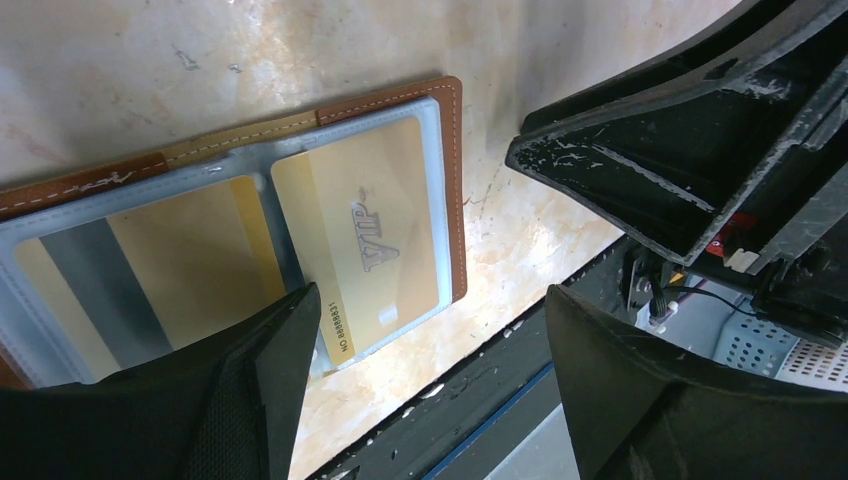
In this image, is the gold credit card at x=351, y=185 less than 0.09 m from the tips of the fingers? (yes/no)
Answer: yes
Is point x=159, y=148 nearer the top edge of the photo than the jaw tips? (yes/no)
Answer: yes
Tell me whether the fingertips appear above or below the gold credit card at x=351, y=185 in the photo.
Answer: below
